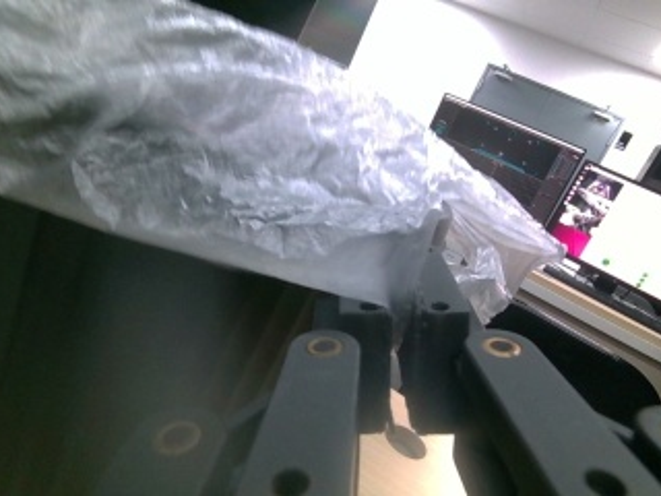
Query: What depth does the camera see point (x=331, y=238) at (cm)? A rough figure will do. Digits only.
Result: 9
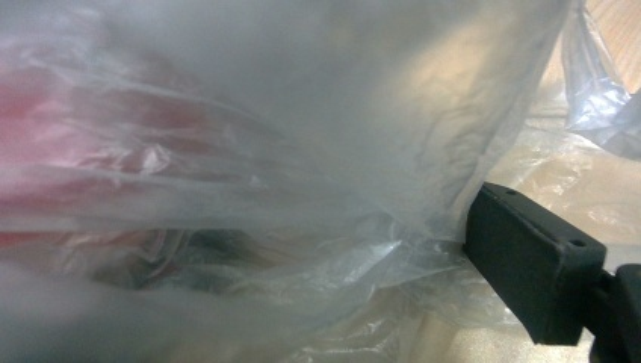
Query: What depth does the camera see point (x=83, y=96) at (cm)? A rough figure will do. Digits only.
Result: 8
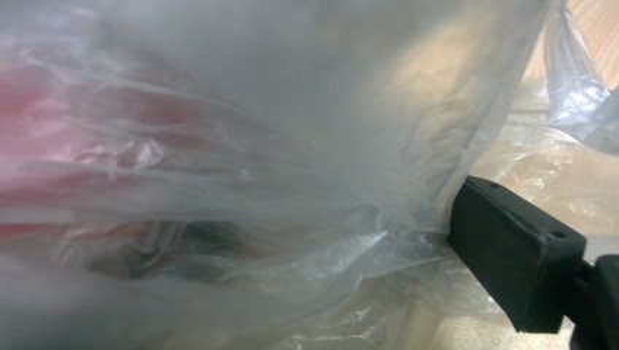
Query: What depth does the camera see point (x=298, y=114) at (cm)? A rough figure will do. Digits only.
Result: 9
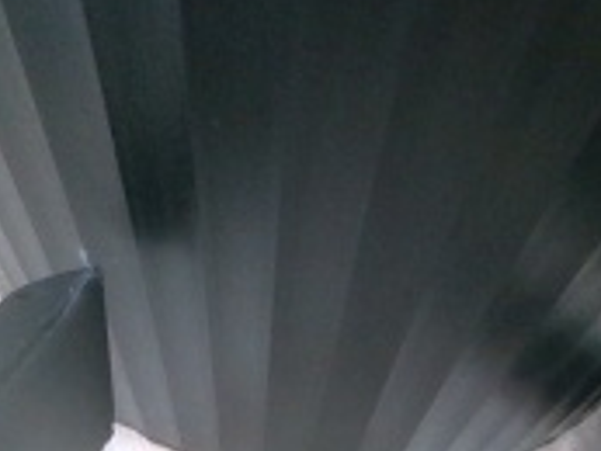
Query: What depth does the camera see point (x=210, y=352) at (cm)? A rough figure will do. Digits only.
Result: 12
